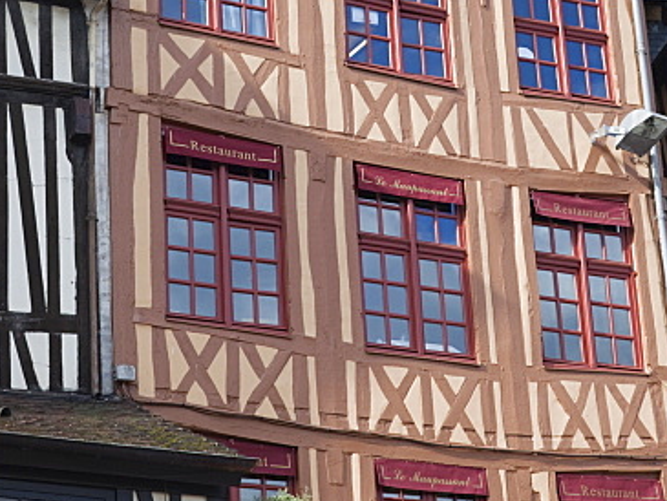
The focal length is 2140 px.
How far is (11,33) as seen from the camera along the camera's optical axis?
15120 millimetres

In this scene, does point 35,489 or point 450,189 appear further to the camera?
point 450,189

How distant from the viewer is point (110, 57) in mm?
15509

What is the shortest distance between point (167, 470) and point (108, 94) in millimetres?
3262

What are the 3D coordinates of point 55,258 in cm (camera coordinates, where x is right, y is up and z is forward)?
(-189, -5, 1467)

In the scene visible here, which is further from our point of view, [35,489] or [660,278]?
[660,278]

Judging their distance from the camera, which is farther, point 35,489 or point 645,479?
point 645,479

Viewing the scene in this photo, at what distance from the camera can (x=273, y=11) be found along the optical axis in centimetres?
1663

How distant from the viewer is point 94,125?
15.2m

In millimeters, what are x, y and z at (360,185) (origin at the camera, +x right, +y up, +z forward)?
(211, 500, 16468)

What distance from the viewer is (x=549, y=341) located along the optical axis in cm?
1686

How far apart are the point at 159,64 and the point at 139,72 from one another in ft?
0.68

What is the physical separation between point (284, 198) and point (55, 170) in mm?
1962

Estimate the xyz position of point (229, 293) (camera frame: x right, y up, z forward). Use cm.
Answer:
(-75, -31, 1556)

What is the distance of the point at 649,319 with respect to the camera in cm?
1727

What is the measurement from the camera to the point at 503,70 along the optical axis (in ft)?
57.5

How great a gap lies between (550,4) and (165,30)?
3.80 metres

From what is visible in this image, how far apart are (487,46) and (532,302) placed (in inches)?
87.3

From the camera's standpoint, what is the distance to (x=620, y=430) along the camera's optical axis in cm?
1671

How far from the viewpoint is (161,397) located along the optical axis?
48.5 ft

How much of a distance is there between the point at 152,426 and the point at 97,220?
1772mm
